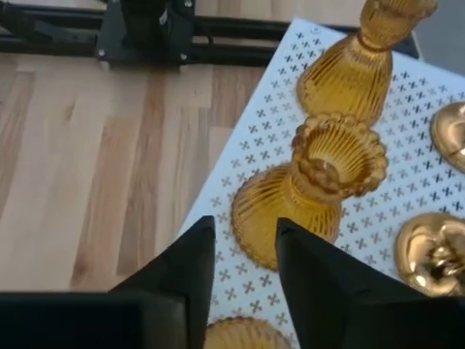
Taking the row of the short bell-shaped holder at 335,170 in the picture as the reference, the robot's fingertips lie below it.
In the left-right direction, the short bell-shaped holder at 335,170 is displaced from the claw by 1.6 inches to the right.
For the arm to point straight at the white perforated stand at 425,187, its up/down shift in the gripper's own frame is 1.2 inches down.
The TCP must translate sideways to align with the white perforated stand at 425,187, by 5.5 inches to the right.
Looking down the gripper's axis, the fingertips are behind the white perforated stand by 4.3 inches.
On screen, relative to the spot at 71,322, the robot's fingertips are higher.
